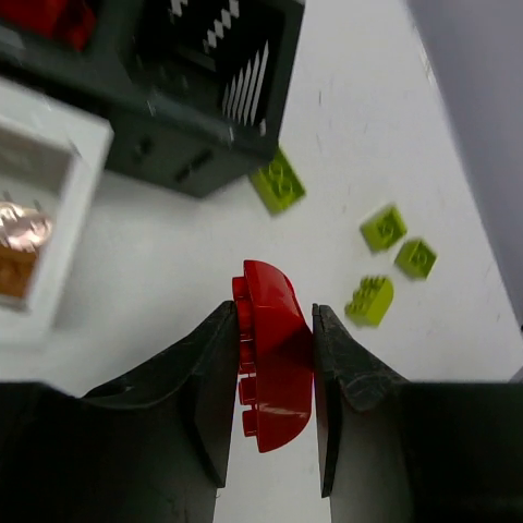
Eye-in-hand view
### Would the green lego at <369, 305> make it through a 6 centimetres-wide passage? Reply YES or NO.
YES

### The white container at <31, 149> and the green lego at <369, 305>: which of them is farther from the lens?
the green lego

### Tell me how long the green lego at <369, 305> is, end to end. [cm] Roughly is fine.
5 centimetres

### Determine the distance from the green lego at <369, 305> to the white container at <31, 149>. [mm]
295 millimetres

